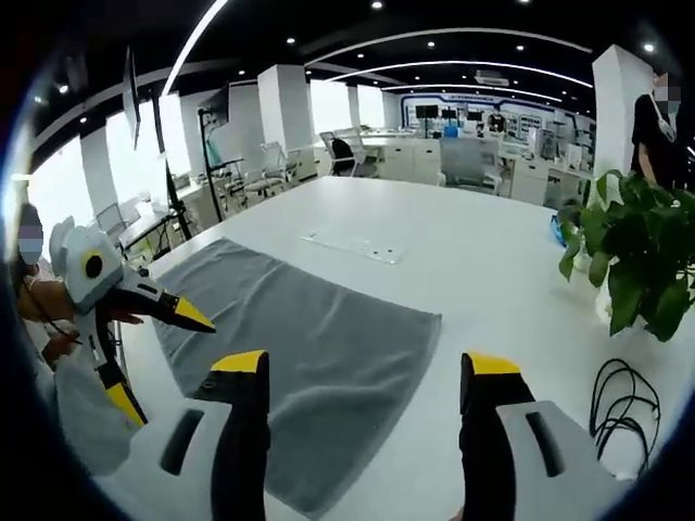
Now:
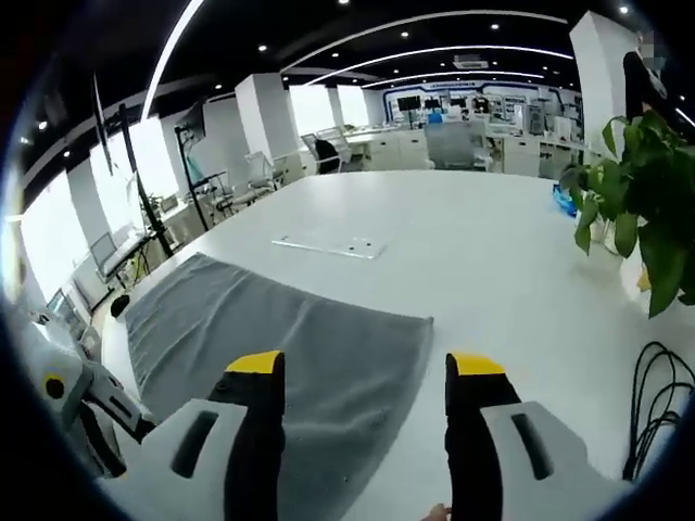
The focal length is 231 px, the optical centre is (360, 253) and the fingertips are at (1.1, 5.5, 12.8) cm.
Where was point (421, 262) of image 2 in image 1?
[434, 271]
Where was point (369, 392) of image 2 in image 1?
[393, 364]
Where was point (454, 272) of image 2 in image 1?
[459, 282]
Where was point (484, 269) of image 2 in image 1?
[484, 283]
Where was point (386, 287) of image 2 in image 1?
[405, 287]
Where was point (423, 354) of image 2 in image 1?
[433, 340]
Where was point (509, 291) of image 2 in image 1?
[502, 302]
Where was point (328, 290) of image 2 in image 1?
[357, 285]
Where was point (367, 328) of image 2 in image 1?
[392, 318]
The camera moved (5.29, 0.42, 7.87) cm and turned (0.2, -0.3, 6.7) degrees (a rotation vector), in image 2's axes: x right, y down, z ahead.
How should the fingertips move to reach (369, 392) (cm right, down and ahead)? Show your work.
Same point in image 1: (393, 364)
Lens distortion: too large to triangulate
Depth by eye ≈ 19.8 cm
Right of the camera ≈ 0.9 cm
Down from the camera ≈ 13.7 cm
From the fingertips = (right, down, depth) - fingertips = (0.9, 13.7, 19.8) - (1.1, 5.5, 12.8) = (-0.2, 8.2, 7.0) cm
If I closed now, would that point be between the fingertips? no
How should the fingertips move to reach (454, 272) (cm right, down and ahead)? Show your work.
Same point in image 1: (459, 282)
Lens distortion: small
Corrected for the turn = (459, 282) rotated by (-0.2, 0.3, -6.7) degrees = (463, 271)
Disparity in x = 463 - 454 = 9 px, too small to triangulate
Depth by eye ≈ 32.6 cm
Right of the camera ≈ 14.1 cm
Down from the camera ≈ 2.9 cm
From the fingertips = (right, down, depth) - fingertips = (14.1, 2.9, 32.6) - (1.1, 5.5, 12.8) = (13.0, -2.6, 19.8) cm
If I closed now, would that point be between the fingertips? no
